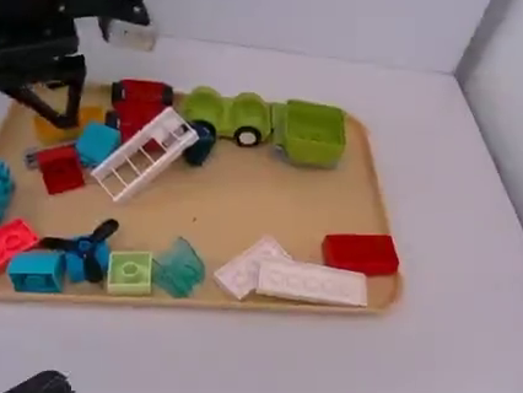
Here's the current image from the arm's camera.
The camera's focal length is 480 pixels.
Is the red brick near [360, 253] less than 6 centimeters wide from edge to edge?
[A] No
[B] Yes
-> [B] Yes
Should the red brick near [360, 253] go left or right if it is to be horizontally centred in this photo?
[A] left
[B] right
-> [A] left
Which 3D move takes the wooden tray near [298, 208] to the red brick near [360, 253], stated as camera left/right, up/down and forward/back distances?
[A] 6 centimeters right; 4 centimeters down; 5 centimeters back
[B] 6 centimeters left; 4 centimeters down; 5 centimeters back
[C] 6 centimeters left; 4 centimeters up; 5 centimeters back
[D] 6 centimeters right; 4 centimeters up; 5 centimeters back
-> [A] 6 centimeters right; 4 centimeters down; 5 centimeters back
